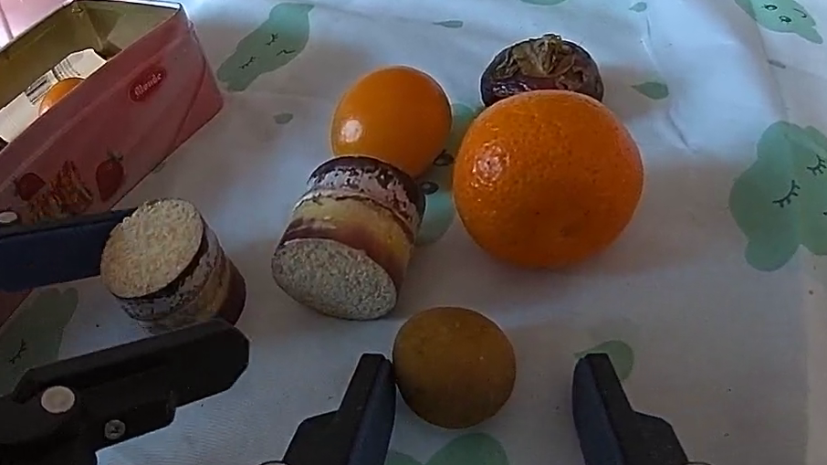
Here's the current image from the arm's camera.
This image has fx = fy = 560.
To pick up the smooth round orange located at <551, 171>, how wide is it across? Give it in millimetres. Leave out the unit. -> 46
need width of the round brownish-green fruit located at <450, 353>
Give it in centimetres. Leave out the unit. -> 2.6
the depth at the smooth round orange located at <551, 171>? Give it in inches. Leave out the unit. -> 4.9
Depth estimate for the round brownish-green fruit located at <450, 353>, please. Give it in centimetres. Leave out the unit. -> 11.2
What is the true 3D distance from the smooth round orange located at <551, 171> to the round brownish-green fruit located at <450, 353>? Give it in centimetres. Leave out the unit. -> 4.6
